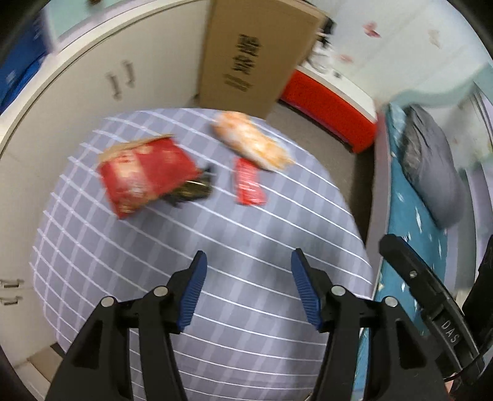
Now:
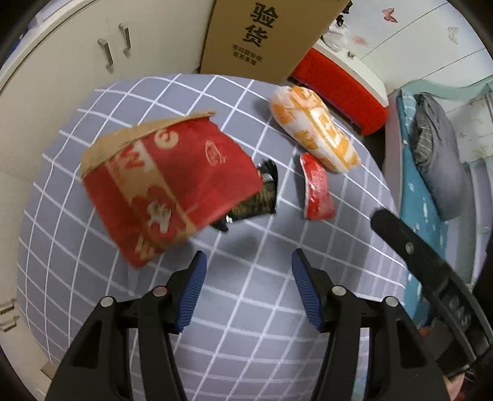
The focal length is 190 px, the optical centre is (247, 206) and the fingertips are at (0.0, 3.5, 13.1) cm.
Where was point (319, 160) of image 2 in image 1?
[251, 161]
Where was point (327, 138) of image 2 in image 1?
[253, 144]
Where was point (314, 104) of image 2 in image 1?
[243, 121]
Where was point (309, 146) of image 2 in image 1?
[239, 151]
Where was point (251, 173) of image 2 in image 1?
[190, 168]
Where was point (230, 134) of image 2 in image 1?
[188, 147]
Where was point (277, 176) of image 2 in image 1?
[213, 172]
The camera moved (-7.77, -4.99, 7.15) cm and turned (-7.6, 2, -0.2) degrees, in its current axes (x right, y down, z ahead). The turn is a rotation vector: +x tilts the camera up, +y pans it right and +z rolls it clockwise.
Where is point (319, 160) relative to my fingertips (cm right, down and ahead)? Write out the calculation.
In image 1: (251, 161)
Lens distortion: too large to triangulate
Estimated depth ≈ 18.3 cm
Right of the camera ≈ 7.5 cm
Down from the camera ≈ -4.8 cm
Offset = (right, down, depth) − fingertips = (7.5, -4.8, 18.3) − (0.0, 3.5, 13.1) = (7.5, -8.3, 5.2) cm
Between the fingers? no
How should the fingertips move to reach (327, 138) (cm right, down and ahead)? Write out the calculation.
In image 1: (253, 144)
Lens distortion: too large to triangulate
Estimated depth ≈ 16.0 cm
Right of the camera ≈ 7.5 cm
Down from the camera ≈ -6.4 cm
Offset = (right, down, depth) − fingertips = (7.5, -6.4, 16.0) − (0.0, 3.5, 13.1) = (7.5, -9.9, 2.9) cm
Between the fingers? no
